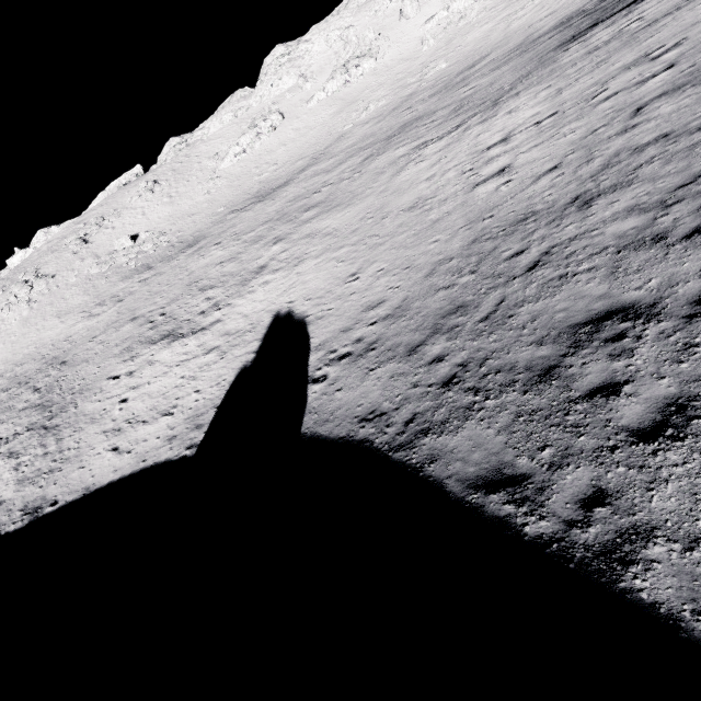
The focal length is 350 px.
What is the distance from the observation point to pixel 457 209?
15.2 metres

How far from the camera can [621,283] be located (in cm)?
742

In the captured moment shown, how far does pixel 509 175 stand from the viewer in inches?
561

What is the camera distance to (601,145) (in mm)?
11531

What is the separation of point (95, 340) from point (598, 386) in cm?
3411

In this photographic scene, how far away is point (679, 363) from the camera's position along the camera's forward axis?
18.4 ft

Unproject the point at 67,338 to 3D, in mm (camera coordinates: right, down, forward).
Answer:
(-26935, -1094, 33344)

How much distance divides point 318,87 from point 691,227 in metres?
61.7

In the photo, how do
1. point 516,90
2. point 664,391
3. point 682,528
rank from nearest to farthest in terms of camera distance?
point 682,528 → point 664,391 → point 516,90

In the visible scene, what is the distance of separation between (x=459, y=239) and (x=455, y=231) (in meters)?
0.82

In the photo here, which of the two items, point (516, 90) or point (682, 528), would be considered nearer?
point (682, 528)

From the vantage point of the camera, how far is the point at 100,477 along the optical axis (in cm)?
1560

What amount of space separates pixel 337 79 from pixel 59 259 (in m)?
46.4

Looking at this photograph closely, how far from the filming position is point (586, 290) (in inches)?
311

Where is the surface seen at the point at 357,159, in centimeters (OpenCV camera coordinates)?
(62, -1654, 3033)

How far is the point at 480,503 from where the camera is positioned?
605cm

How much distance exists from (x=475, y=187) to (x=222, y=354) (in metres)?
14.9

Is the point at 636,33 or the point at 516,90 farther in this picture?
the point at 516,90

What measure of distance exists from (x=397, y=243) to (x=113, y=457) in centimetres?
1662

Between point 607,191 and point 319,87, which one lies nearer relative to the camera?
point 607,191

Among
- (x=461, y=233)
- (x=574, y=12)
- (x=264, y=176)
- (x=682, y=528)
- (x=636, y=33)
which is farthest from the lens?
(x=264, y=176)

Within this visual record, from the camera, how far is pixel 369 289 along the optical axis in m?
15.3

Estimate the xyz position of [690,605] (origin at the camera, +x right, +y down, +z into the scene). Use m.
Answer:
(3.67, 2.74, 3.78)
